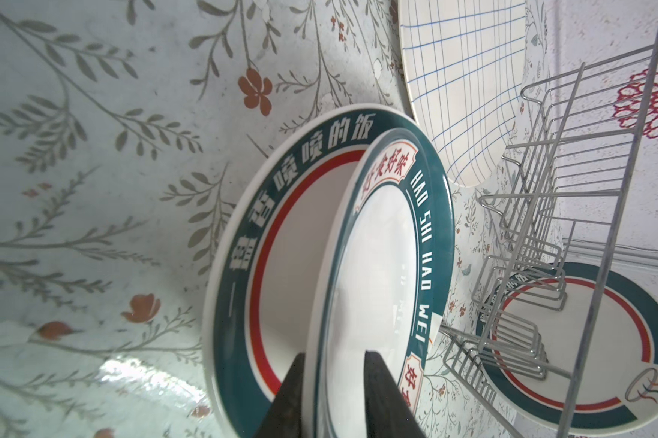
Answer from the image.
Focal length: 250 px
### If this photo were placed immediately to the left of another photo, would the grid-lined plate at (461, 38) be closer to the join than to this photo's outer edge?
Yes.

### If you stood beside the camera facing the same way as the lens, which side is the grid-lined plate at (461, 38) on, right or left?
Right.

